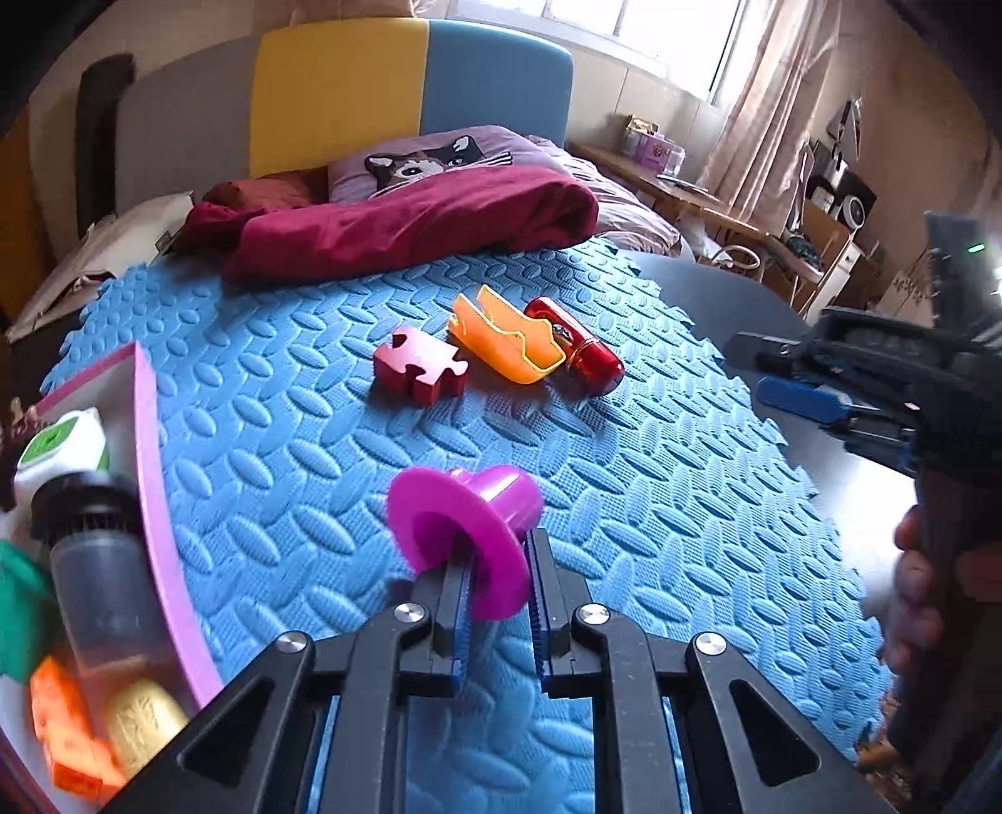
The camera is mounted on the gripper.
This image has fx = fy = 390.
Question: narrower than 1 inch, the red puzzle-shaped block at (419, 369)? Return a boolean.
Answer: false

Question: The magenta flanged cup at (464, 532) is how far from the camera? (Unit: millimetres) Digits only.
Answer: 102

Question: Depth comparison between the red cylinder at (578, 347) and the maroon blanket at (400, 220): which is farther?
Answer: maroon blanket

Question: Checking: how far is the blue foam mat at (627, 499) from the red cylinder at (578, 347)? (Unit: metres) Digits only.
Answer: 0.09

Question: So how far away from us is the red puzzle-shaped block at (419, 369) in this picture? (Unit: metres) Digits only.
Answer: 0.18

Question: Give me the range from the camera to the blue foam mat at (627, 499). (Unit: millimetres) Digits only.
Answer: 178

